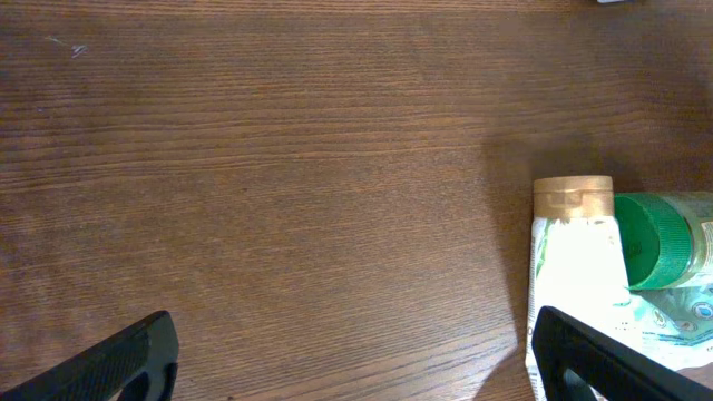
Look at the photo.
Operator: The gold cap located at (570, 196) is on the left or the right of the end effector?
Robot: Hmm, right.
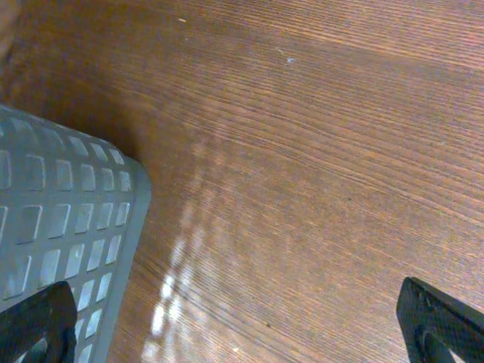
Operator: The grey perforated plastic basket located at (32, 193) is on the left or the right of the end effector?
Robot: Hmm, left.
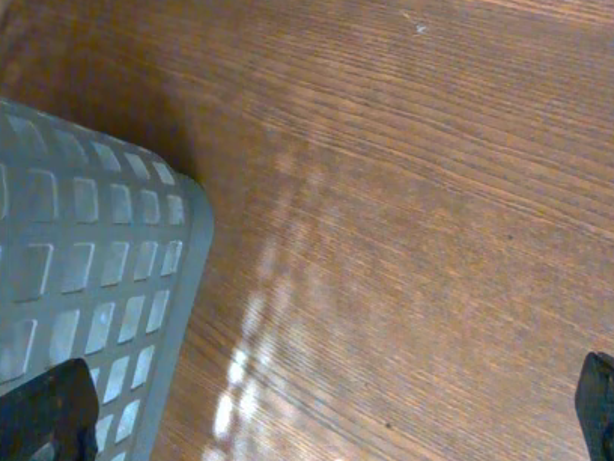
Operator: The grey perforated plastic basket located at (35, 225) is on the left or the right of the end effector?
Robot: Hmm, left.
